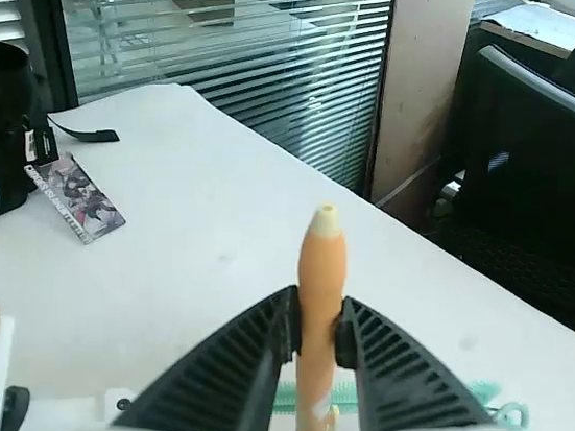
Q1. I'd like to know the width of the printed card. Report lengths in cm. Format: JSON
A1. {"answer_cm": 4.7}

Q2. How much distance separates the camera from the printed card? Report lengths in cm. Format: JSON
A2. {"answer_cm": 49.5}

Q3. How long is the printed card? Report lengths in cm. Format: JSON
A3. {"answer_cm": 9.4}

